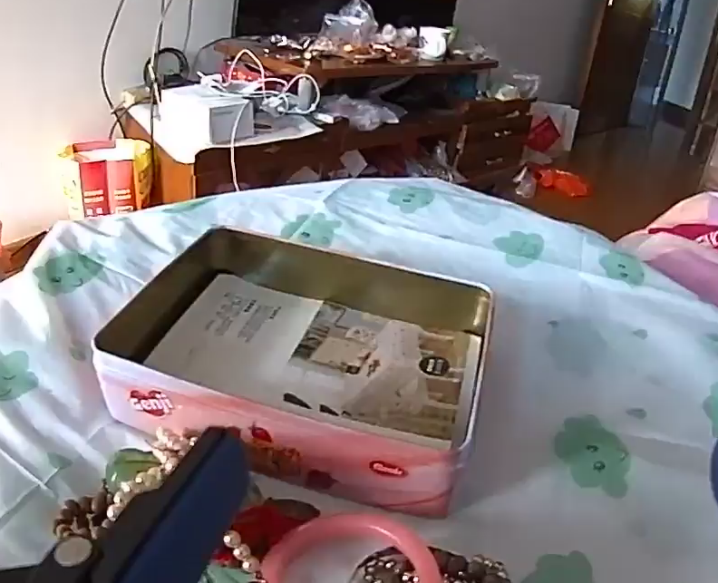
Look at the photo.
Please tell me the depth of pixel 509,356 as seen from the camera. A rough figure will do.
36 centimetres or so.
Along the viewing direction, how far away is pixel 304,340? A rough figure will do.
36 centimetres from the camera.
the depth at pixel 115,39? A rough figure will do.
I'd say 132 centimetres.
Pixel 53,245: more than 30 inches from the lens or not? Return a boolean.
False
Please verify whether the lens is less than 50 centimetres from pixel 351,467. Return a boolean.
True
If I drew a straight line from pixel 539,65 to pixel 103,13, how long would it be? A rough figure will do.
My estimate is 219 centimetres.
